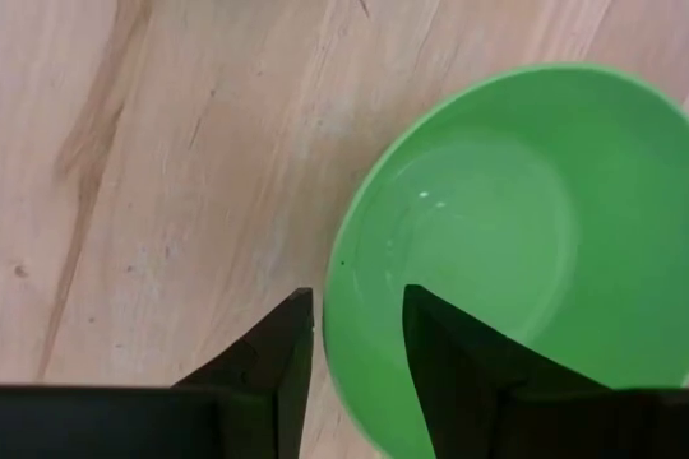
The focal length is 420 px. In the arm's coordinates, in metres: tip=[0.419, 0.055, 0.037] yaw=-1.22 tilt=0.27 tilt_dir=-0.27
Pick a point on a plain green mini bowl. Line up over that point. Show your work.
Plain green mini bowl: at (517, 242)
Spot straight below the gripper: (337, 281)
Offset right in the image ≈ 0.065 m
Offset up in the image ≈ 0.010 m
Image right, in the arm's axes = (cos(yaw), sin(yaw)) = (cos(-1.22), sin(-1.22)) = (0.344, -0.939)
Image up, in the arm's axes = (-sin(yaw), cos(yaw)) = (0.939, 0.344)
Move = offset right × image right + offset up × image up = 0.065 × (0.344, -0.939) + 0.010 × (0.939, 0.344) = (0.032, -0.058) m
Target = tip + move = (0.419, 0.055) + (0.032, -0.058) = (0.451, -0.003) m
Distance to move = √(0.032² + (-0.058)²) = 0.066 m
Lined up to begin with (within 0.02 m)? 0.066 ≥ 0.02, so no
